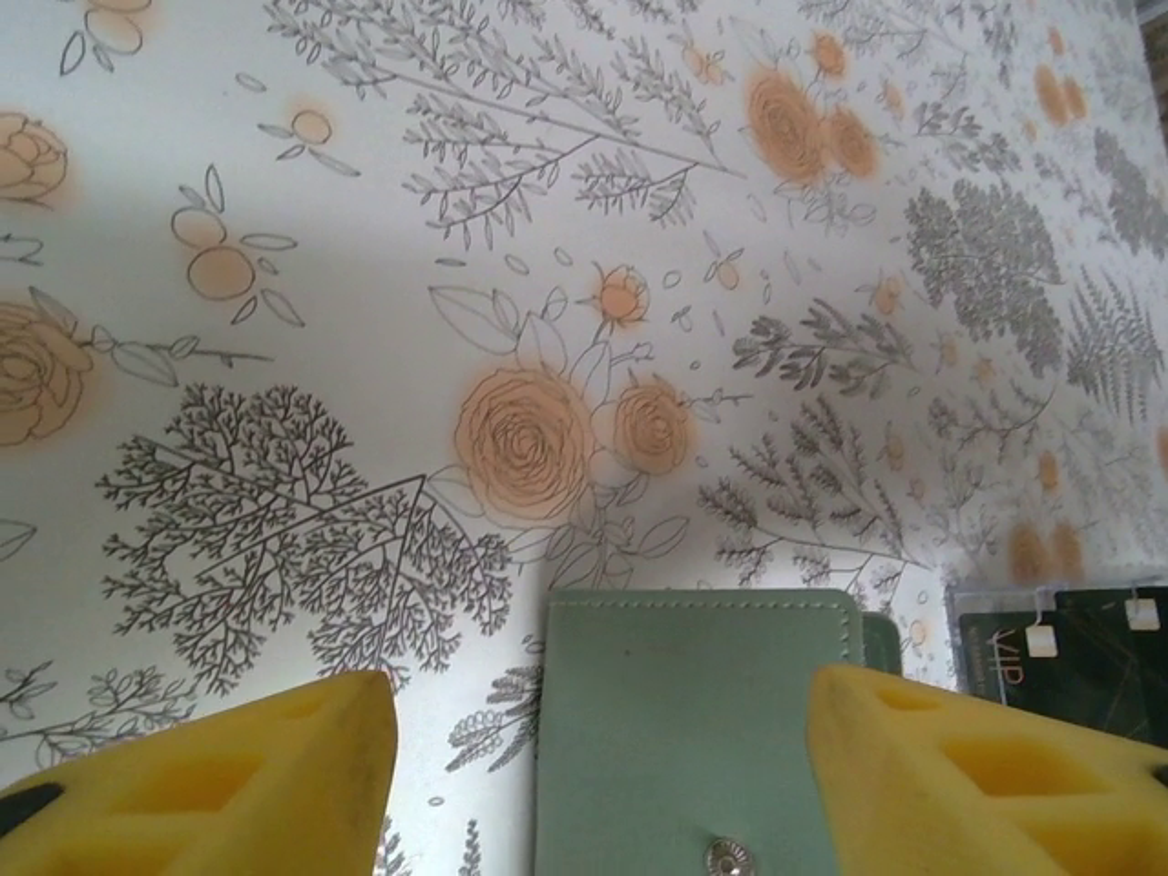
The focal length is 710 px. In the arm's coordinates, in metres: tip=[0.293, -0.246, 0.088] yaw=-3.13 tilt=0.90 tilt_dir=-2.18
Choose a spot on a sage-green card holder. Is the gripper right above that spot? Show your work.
Sage-green card holder: pixel (676, 688)
Spot straight below the gripper: (401, 668)
Offset right in the image ≈ 0.047 m
Offset up in the image ≈ -0.005 m
Image right, in the arm's axes = (cos(yaw), sin(yaw)) = (cos(-3.13), sin(-3.13)) = (-1.000, -0.012)
Image up, in the arm's axes = (-sin(yaw), cos(yaw)) = (0.012, -1.000)
Move = offset right × image right + offset up × image up = 0.047 × (-1.000, -0.012) + (-0.005) × (0.012, -1.000) = (-0.047, 0.004) m
New position = tip + move = (0.293, -0.246) + (-0.047, 0.004) = (0.246, -0.242) m
Length of the move = √((-0.047)² + 0.004²) = 0.047 m
Lined up (within 0.02 m)? 0.047 ≥ 0.02, so no
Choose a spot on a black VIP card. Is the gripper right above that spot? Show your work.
Black VIP card: pixel (1084, 685)
Spot straight below the gripper: (401, 668)
Offset right in the image ≈ 0.242 m
Offset up in the image ≈ -0.017 m
Image right, in the arm's axes = (cos(yaw), sin(yaw)) = (cos(-3.13), sin(-3.13)) = (-1.000, -0.012)
Image up, in the arm's axes = (-sin(yaw), cos(yaw)) = (0.012, -1.000)
Move = offset right × image right + offset up × image up = 0.242 × (-1.000, -0.012) + (-0.017) × (0.012, -1.000) = (-0.242, 0.014) m
New position = tip + move = (0.293, -0.246) + (-0.242, 0.014) = (0.051, -0.232) m
Length of the move = √((-0.242)² + 0.014²) = 0.242 m
Lined up (within 0.02 m)? 0.242 ≥ 0.02, so no
